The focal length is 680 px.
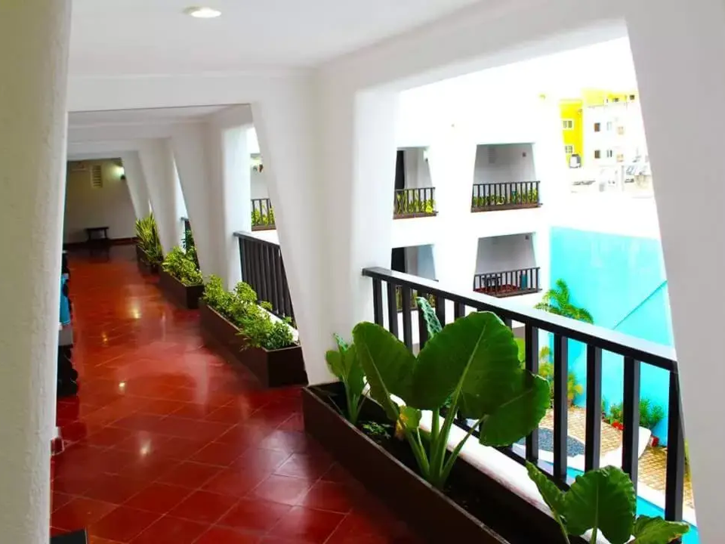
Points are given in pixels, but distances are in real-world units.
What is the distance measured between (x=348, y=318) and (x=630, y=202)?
14051 millimetres

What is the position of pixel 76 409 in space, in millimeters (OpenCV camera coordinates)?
(-2321, 1113, 5454)

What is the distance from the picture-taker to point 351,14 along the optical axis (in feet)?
10.0

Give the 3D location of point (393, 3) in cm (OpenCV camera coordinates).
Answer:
(13, -114, 290)

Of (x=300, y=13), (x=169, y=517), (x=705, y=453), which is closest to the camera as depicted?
(x=705, y=453)

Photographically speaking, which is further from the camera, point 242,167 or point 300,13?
point 242,167

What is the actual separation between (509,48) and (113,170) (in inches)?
793

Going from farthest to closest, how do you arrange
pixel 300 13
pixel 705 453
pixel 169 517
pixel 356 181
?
pixel 356 181 > pixel 169 517 > pixel 300 13 > pixel 705 453

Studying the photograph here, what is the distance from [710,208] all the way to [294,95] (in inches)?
130

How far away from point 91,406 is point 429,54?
3945mm

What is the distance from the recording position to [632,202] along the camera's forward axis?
673 inches

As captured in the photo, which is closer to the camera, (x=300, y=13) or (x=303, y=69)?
(x=300, y=13)

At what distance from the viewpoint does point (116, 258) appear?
16491 millimetres

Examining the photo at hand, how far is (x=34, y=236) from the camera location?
1.22 meters

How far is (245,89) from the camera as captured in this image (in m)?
4.69

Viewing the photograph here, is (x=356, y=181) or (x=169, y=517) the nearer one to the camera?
(x=169, y=517)

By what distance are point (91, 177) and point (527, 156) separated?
13.1 metres

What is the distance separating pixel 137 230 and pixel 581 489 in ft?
44.0

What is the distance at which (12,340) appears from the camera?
123 cm

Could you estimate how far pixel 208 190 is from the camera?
348 inches

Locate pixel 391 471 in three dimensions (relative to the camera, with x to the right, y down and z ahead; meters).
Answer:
(0.16, 1.07, 3.64)

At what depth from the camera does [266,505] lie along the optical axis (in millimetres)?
3743

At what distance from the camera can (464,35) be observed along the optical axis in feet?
10.6
